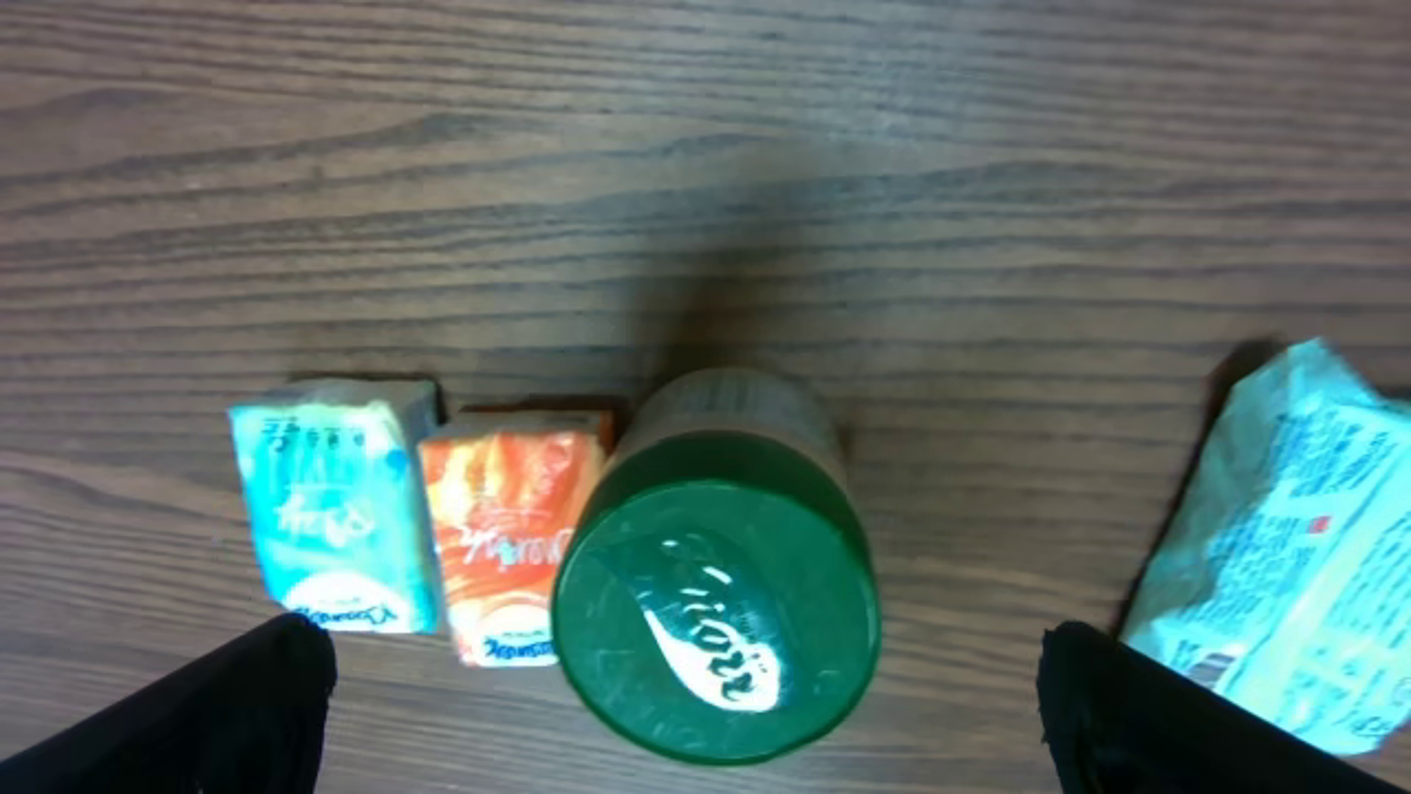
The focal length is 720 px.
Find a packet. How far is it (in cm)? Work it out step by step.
Position in the image: (331, 431)
Edge pixels: (249, 508), (424, 505)
Size in pixels = sqrt((424 - 249)^2 + (508 - 505)^2) = 175 px
Physical size ≈ 5.0 cm
Depth = focal length * physical size / size in pixels = 720 * 5.0 / 175 = 20.6 cm
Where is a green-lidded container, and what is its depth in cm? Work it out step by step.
Position in the image: (717, 627)
Edge pixels: (555, 601), (862, 539)
Size in pixels = sqrt((862 - 555)^2 + (601 - 539)^2) = 313 px
Physical size ≈ 5.9 cm
Depth = focal length * physical size / size in pixels = 720 * 5.9 / 313 = 13.6 cm
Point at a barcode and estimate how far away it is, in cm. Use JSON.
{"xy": [1213, 660], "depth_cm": 20.1}
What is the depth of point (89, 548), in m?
0.250
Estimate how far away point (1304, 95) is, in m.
0.178
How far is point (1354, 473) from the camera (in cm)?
17.6
